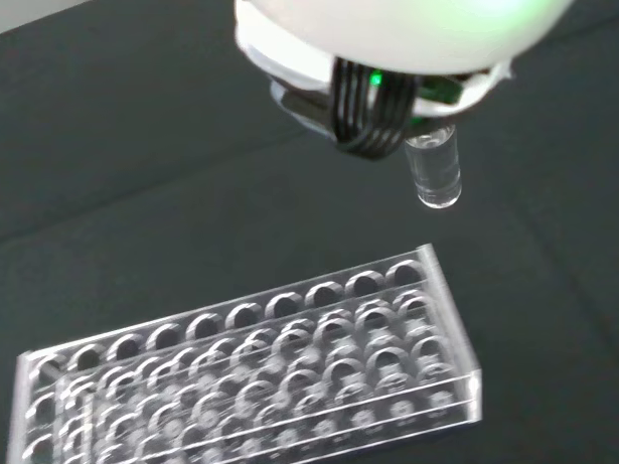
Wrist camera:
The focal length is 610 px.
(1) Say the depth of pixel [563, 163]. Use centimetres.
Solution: 45.2 centimetres
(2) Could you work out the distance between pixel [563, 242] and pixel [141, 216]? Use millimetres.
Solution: 323 millimetres
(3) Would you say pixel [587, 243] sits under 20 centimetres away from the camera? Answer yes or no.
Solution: no
